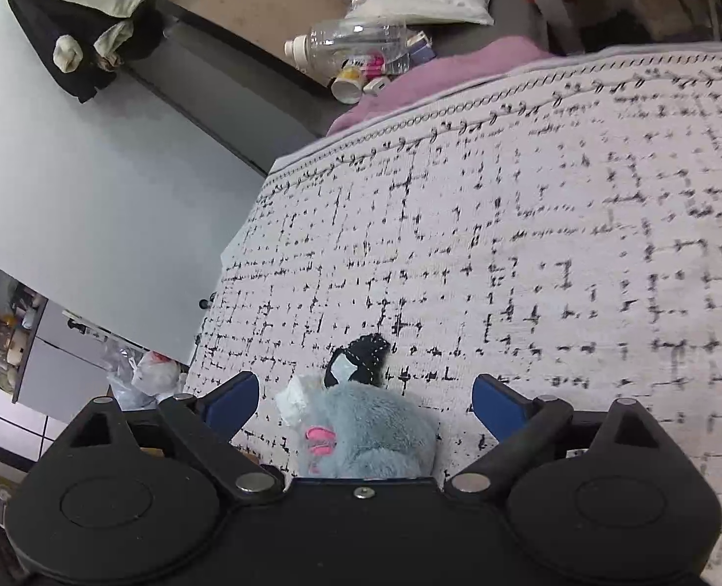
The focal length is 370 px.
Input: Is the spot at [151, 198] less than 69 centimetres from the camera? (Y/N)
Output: N.
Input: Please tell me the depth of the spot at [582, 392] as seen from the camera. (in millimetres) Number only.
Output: 175
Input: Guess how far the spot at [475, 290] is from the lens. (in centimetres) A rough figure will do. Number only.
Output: 26
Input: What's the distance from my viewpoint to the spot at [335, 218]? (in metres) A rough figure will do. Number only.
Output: 0.41
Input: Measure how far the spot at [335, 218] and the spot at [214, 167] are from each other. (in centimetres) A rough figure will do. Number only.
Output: 127
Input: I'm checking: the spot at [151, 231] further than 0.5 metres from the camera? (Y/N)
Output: Y.
